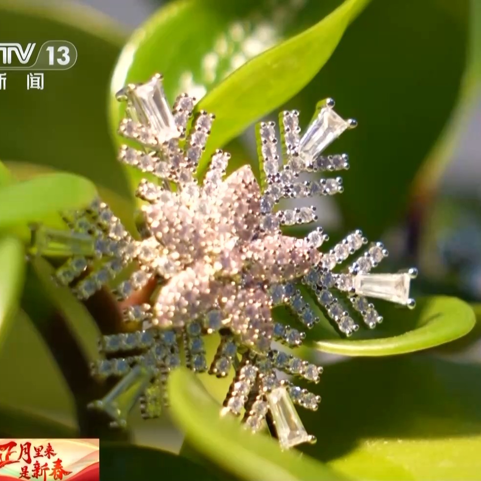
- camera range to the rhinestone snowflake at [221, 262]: 82 mm
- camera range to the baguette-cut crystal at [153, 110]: 84 mm
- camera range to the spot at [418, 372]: 87 mm
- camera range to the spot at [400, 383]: 86 mm
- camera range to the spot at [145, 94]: 83 mm
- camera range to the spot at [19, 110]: 106 mm
